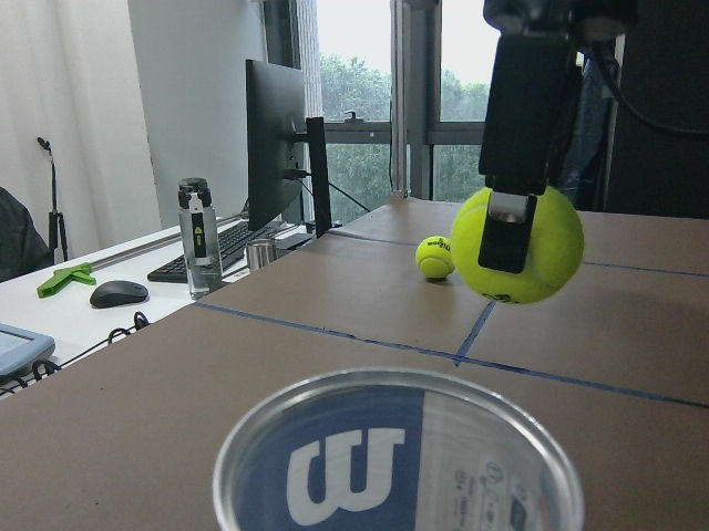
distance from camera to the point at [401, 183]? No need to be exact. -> approx. 4 feet
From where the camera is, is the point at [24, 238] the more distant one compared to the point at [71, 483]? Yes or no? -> yes
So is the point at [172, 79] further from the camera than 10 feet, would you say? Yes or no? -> no
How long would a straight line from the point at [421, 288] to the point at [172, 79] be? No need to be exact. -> approx. 6 feet
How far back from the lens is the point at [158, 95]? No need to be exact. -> approx. 7 feet
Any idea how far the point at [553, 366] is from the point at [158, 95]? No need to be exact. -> approx. 7 feet
